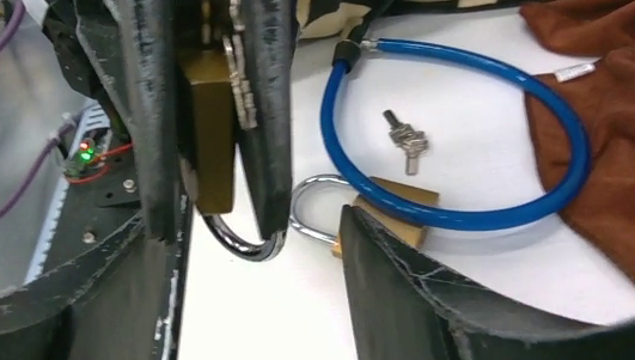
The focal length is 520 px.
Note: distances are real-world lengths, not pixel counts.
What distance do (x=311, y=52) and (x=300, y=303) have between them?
260 mm

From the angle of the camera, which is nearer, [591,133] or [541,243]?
[541,243]

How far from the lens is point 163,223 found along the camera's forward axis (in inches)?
3.37

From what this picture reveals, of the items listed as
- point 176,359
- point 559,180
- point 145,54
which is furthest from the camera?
point 559,180

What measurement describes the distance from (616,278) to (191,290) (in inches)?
10.23

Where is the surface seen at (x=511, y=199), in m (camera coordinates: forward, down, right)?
(0.359, 0.012, 0.127)

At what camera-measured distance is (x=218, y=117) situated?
88 mm

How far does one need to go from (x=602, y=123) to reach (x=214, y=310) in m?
0.29

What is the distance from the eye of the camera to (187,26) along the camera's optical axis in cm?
9.0

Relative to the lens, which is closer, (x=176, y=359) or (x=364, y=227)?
(x=364, y=227)

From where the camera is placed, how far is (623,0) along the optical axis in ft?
1.43

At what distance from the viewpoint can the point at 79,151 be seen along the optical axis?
1.474 feet

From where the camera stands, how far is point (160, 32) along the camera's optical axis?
83 millimetres

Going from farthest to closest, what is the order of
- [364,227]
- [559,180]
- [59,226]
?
[59,226] > [559,180] > [364,227]

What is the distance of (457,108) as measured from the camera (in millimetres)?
419

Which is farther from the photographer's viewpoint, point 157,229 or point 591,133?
point 591,133

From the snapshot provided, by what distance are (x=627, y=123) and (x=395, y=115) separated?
155mm

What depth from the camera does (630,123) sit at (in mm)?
352

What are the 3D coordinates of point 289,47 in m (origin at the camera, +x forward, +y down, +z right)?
(0.091, -0.024, -0.005)

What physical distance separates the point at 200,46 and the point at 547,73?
395 millimetres

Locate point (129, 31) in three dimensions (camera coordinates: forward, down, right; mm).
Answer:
(82, -25, -31)

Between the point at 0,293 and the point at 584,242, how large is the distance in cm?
40.9

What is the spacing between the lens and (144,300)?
0.372ft
